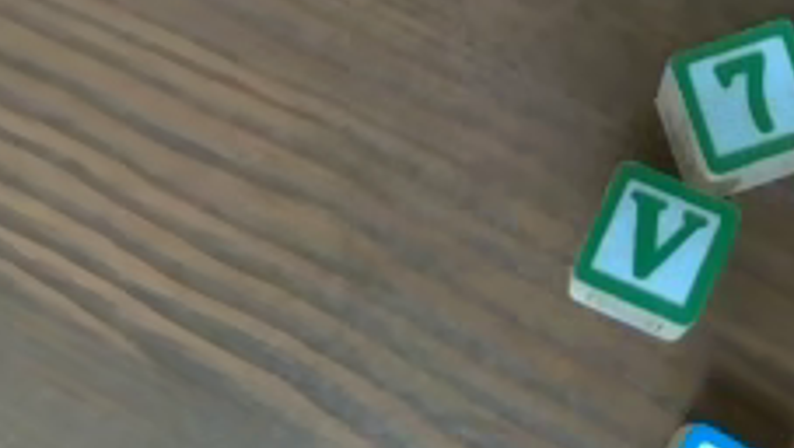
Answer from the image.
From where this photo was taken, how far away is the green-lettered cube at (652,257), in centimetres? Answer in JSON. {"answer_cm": 25.7}
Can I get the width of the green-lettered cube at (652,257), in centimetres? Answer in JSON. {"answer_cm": 3.0}
